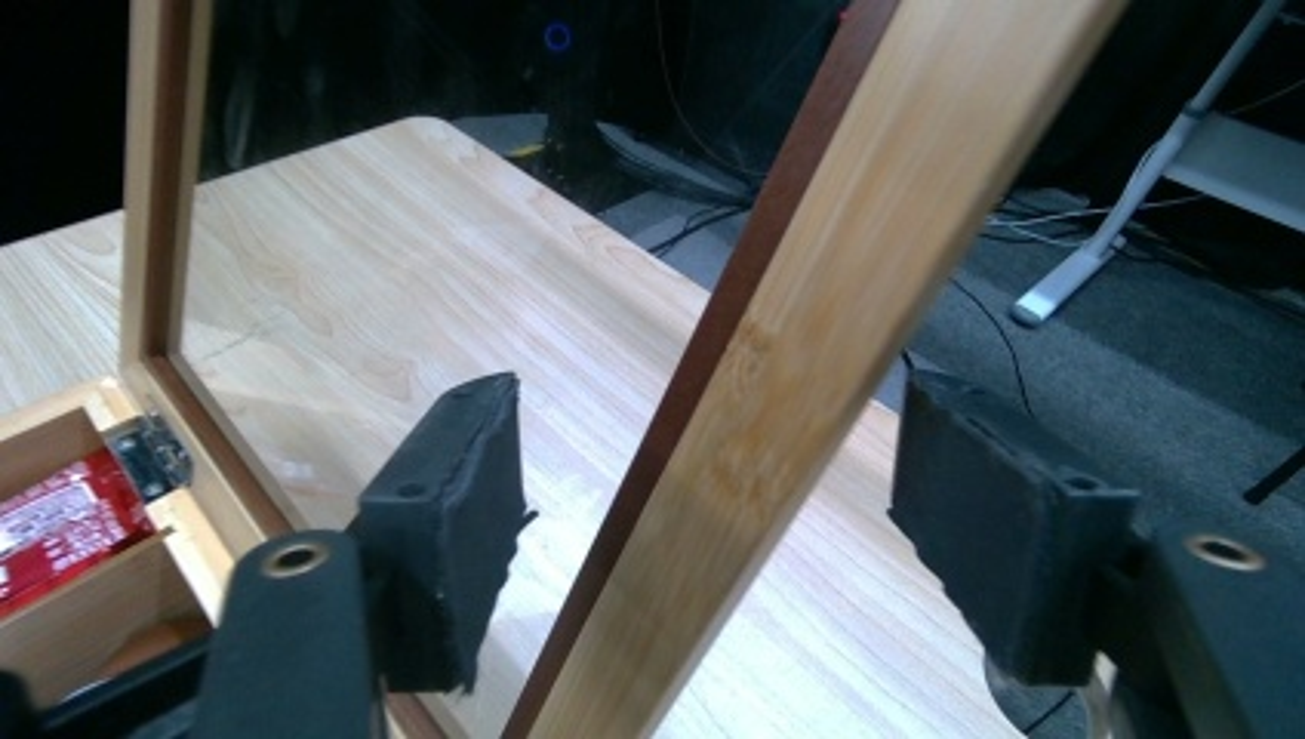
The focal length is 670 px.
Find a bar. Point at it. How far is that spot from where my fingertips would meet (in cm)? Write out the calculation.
Where the fingertips would meet: at (704, 408), depth ≈ 11.2 cm
Bar: at (767, 383), depth ≈ 8.9 cm
Forward = object depth - fingertip depth = 8.9 - 11.2 = -2.3 cm
Right of the fingertips ≈ 0.7 cm
Down from the fingertips ≈ -0.5 cm
Distance = sqrt(forward^2 + right^2 + down^2) = sqrt((-2.3)^2 + 0.7^2 + (-0.5)^2) = 2.5 cm
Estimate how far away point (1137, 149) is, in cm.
163.1
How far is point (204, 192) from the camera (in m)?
0.20
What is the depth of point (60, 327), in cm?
34.8
